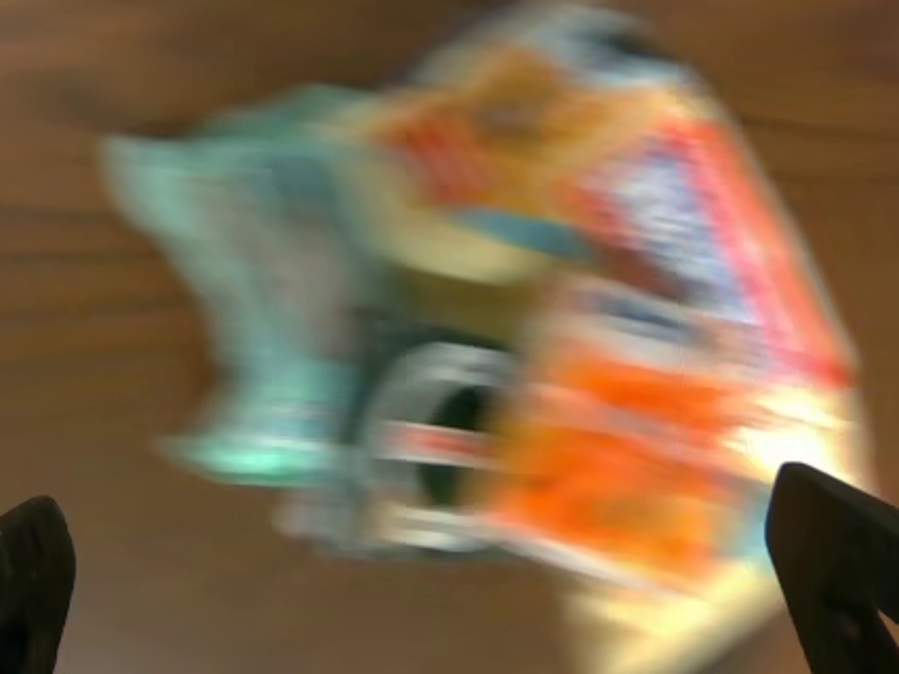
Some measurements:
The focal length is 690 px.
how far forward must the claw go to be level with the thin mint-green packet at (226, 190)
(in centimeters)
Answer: I'd say 11.7 cm.
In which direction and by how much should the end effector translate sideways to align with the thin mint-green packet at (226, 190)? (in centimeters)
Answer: 5.0 cm to the left.
